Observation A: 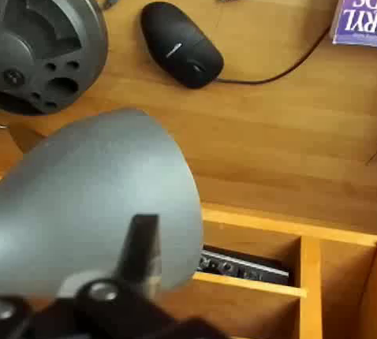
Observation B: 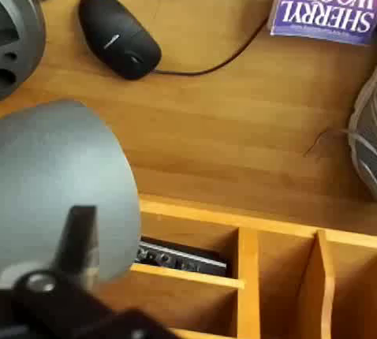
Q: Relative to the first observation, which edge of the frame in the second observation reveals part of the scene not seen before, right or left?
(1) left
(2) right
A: 2
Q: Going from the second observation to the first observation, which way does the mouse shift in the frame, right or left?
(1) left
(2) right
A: 2
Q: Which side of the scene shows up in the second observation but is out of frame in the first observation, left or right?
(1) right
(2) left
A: 1
